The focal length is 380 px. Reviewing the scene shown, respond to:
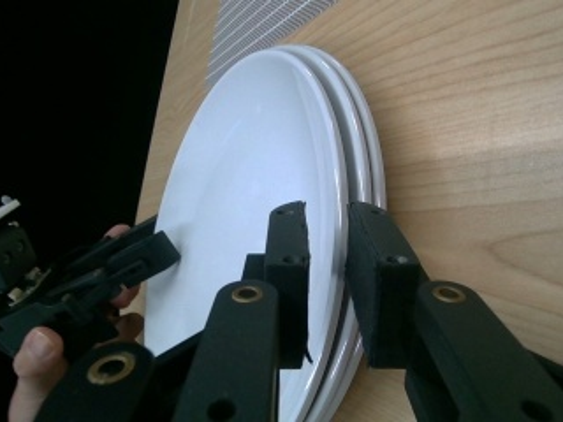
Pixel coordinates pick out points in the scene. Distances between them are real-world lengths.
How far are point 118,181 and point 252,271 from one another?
1.898 ft

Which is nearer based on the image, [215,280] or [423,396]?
[423,396]

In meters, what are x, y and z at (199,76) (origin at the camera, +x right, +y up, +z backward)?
(-0.078, 0.129, -0.368)

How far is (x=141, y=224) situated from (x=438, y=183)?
0.763 ft

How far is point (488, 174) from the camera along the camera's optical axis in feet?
0.356

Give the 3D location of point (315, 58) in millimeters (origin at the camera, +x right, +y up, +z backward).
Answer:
(15, 64, -161)

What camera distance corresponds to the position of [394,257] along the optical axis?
74 millimetres

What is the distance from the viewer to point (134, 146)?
0.608 meters

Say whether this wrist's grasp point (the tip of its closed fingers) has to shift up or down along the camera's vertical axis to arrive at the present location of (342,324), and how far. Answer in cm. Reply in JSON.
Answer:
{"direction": "down", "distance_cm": 2.5}

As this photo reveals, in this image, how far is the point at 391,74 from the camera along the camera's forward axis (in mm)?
149

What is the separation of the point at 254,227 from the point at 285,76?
77 millimetres

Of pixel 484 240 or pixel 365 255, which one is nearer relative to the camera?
pixel 365 255

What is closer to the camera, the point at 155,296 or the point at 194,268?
the point at 194,268

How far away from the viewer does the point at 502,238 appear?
0.335 feet

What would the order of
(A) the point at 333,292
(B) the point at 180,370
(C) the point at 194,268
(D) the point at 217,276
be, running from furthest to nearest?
(C) the point at 194,268, (D) the point at 217,276, (A) the point at 333,292, (B) the point at 180,370

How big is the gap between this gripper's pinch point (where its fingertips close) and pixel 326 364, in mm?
37

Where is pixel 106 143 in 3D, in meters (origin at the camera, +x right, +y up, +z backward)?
(-0.265, 0.103, -0.588)

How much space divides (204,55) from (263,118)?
20.2 cm

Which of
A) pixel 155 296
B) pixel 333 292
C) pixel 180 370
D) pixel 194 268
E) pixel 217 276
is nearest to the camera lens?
pixel 180 370

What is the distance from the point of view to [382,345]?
0.075 metres

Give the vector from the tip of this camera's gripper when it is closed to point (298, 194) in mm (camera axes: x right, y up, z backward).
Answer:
(-5, 14, -61)

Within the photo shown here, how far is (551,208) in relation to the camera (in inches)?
3.65

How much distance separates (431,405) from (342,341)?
4.1cm

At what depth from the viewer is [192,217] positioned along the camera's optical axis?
10.09 inches

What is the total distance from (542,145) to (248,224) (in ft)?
0.464

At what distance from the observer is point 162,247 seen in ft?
0.830

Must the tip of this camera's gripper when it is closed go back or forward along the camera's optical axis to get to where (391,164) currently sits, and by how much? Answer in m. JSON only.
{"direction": "forward", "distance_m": 0.029}
